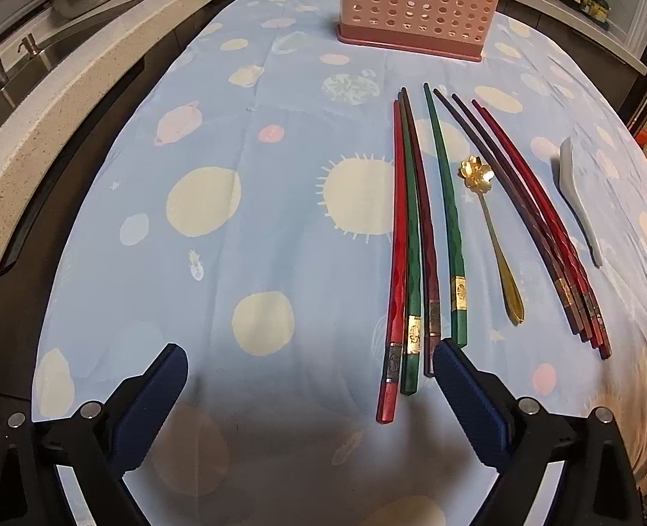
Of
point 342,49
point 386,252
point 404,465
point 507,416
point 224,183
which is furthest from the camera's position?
point 342,49

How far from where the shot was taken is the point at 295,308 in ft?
0.52

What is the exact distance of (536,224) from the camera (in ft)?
0.59

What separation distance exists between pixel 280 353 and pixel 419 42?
1.152 feet

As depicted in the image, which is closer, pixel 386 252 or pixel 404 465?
pixel 404 465

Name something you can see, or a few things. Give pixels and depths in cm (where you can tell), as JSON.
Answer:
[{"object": "gold flower-headed spoon", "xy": [492, 233], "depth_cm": 18.0}, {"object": "white ceramic spoon", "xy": [573, 196]}, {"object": "pink perforated utensil holder", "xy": [413, 7], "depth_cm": 23.6}]

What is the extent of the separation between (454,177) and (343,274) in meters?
0.11

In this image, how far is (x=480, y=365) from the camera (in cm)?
14.4

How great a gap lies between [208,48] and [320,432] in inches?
15.47

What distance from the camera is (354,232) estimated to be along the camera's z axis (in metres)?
0.18

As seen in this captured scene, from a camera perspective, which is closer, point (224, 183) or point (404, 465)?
point (404, 465)

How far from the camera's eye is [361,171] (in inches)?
7.80

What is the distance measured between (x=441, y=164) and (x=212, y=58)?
0.27 meters

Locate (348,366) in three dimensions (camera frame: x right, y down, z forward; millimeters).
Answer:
(13, 51, 145)

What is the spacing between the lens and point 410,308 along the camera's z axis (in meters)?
0.16

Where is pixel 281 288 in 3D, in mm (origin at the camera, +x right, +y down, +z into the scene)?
(-22, 13, 163)

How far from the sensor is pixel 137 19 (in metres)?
0.25

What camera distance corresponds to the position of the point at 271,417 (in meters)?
0.13
